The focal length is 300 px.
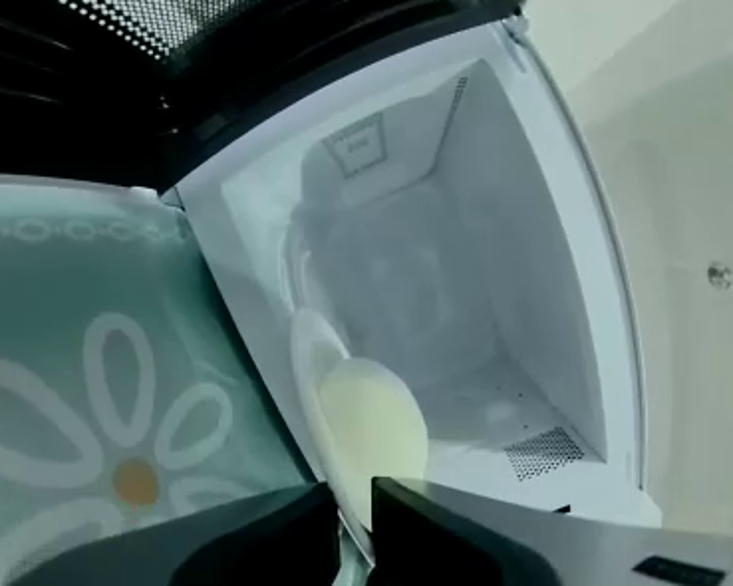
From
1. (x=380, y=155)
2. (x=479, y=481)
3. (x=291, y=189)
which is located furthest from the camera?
(x=380, y=155)

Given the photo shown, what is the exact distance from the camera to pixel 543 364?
0.28m

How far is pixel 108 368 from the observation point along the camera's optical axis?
101 millimetres

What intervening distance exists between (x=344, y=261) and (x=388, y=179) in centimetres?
12.3

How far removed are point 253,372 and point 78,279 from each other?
0.407 ft

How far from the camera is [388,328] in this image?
0.42 m

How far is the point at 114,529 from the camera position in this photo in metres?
0.07

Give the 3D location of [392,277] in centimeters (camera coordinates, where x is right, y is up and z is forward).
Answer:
(3.6, 2.3, 42.3)

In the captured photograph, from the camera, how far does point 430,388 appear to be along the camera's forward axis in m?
0.41

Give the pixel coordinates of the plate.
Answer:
[316,364]

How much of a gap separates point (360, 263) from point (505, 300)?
0.645 feet

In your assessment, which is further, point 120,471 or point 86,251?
point 86,251

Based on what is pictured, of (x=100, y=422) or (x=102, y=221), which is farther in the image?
(x=102, y=221)

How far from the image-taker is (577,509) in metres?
0.17

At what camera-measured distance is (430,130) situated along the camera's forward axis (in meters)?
0.26

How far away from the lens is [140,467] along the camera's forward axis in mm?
92

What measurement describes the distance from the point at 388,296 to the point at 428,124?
0.23m

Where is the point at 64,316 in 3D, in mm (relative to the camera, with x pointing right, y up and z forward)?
(-124, -5, 91)

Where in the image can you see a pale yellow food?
(374, 416)
